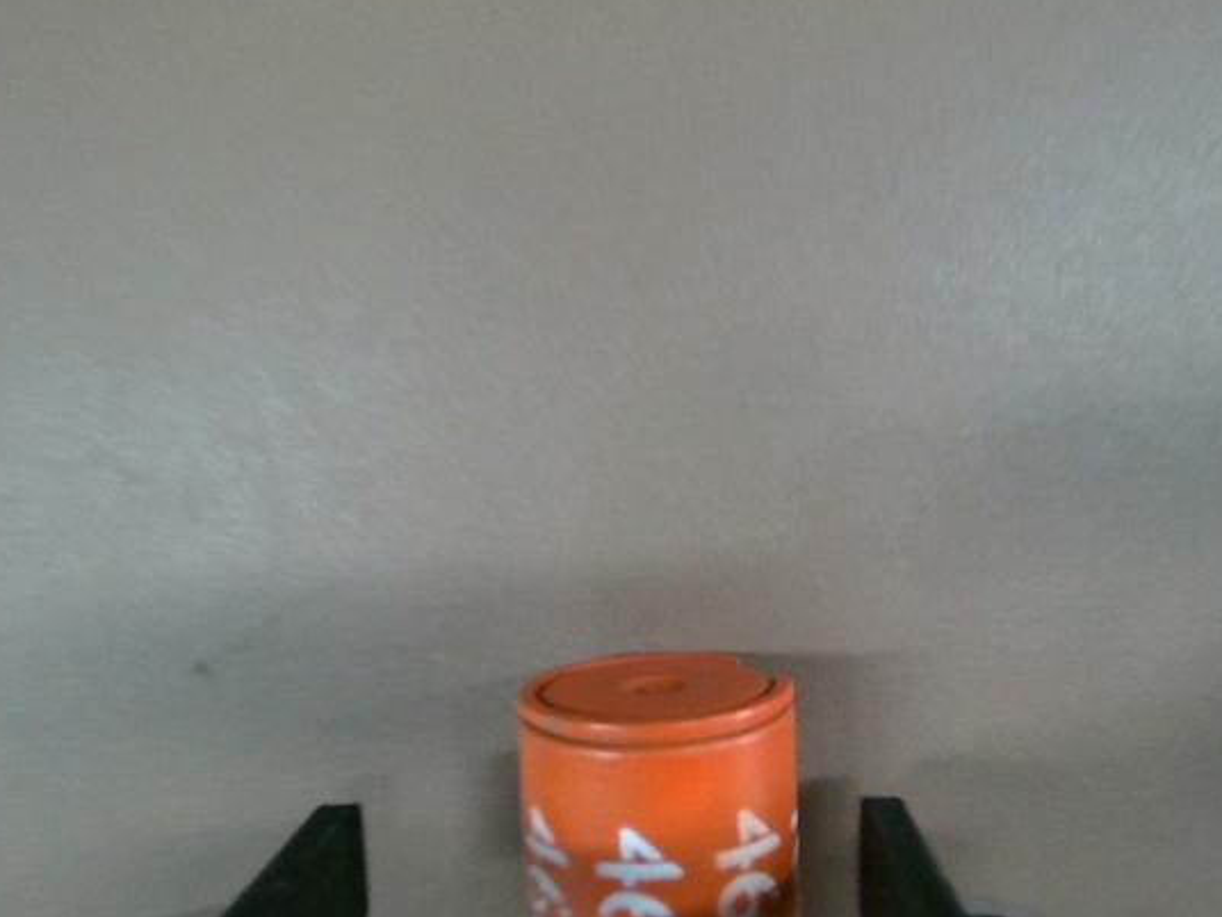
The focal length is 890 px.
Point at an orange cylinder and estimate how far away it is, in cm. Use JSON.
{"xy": [657, 849], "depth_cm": 12.4}
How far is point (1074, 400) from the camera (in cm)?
15.7
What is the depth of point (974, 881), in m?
0.162
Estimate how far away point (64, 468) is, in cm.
17.9
